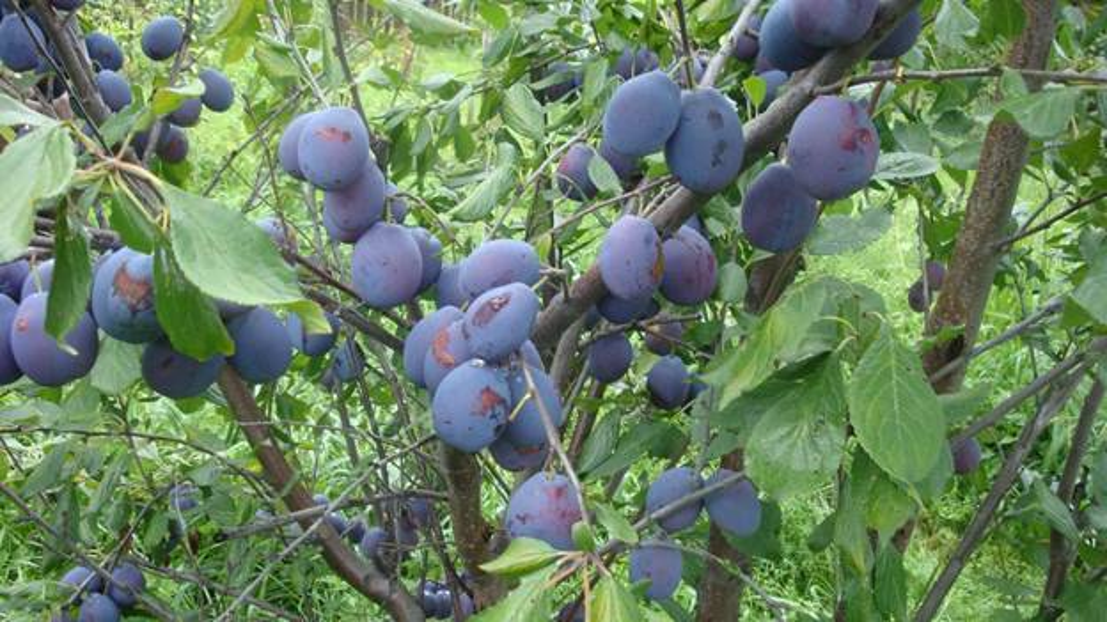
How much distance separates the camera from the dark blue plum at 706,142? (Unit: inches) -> 30.8
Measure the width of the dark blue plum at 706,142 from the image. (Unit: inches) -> 1.3
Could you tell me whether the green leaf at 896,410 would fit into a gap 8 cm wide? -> Yes
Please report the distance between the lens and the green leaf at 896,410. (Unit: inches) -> 28.0
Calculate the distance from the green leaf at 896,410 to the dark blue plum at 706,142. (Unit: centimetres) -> 15.2
